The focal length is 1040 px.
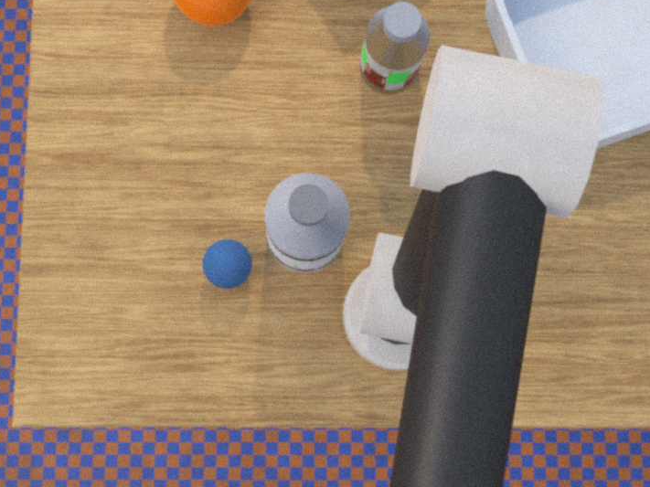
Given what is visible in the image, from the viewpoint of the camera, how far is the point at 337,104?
0.946 meters

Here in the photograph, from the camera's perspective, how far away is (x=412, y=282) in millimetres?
659

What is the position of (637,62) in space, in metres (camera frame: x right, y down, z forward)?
(0.287, -0.166, 0.959)

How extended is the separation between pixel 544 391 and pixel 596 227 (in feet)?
0.509

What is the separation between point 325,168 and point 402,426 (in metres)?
0.454

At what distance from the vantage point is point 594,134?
0.486m

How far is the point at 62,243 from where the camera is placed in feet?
3.011

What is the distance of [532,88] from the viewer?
1.614 ft

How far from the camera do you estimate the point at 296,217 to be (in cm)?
77.5

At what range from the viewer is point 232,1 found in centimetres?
90.1

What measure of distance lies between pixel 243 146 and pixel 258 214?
63 millimetres

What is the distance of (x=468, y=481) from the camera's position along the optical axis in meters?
0.491

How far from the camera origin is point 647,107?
953 mm

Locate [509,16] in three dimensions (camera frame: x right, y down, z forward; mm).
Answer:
(170, -209, 961)

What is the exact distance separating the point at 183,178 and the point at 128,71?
0.367ft

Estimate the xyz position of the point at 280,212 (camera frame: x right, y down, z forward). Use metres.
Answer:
(-0.035, -0.024, 0.804)

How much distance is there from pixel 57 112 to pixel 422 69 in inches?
13.16

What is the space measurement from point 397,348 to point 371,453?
0.898 metres
